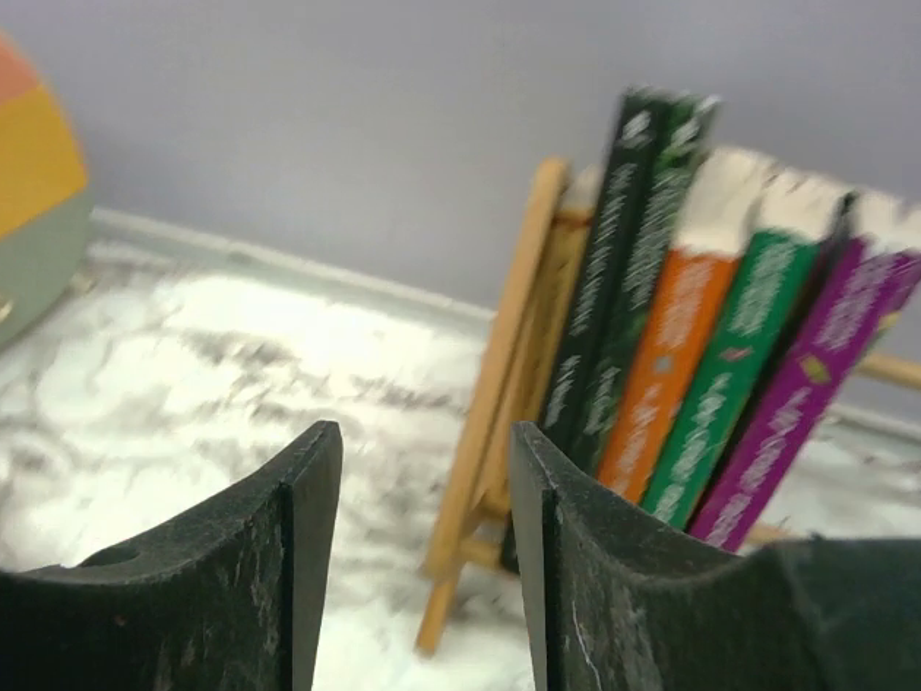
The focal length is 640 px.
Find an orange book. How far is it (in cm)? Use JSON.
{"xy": [715, 227], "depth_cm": 23.8}
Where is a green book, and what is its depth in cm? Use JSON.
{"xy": [796, 208], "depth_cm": 25.9}
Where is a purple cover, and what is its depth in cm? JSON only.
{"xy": [866, 285], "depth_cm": 23.5}
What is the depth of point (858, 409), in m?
0.499
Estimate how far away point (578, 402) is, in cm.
25.5
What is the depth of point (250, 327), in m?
0.528
